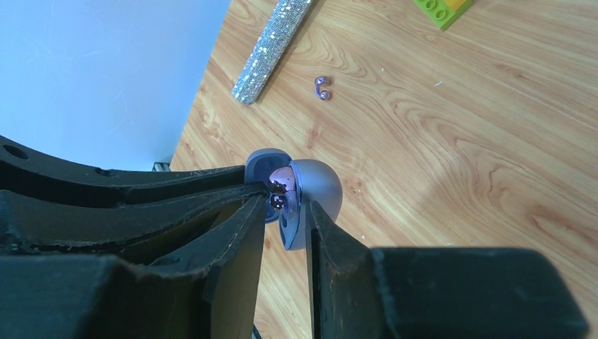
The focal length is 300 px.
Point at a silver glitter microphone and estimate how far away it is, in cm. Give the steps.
Pixel: (279, 37)
Edge pixels: (258, 39), (282, 53)
Apparent size = √((282 - 258)² + (53 - 39)²) = 28 px
True size ≈ 3.9 cm
Distance from the camera = focal length · true size / apparent size = 300 · 3.9 / 28 = 41.8 cm
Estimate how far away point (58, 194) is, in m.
0.110
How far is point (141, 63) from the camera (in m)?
0.584
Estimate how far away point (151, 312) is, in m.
0.045
